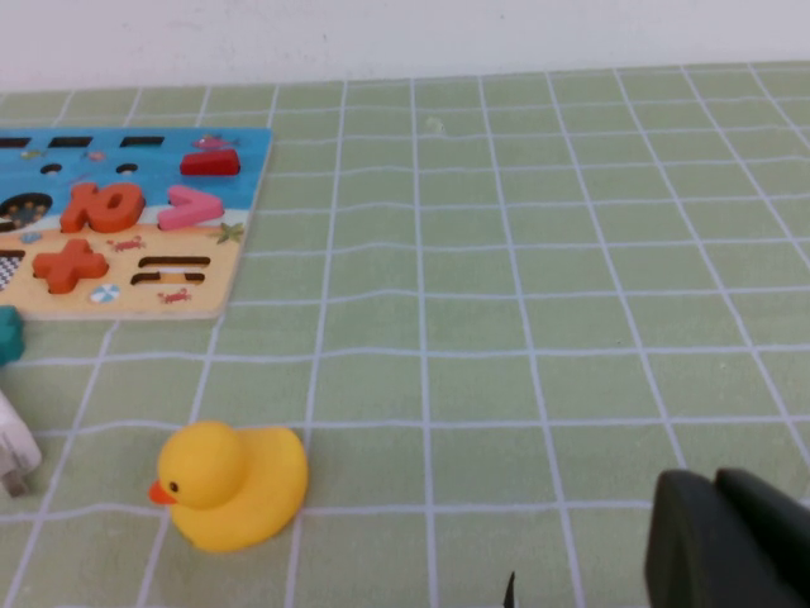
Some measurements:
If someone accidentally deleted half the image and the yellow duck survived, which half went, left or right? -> right
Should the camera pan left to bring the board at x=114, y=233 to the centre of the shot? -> yes
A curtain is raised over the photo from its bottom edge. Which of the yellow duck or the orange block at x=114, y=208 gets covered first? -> the yellow duck
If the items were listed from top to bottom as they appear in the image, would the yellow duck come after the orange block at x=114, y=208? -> yes
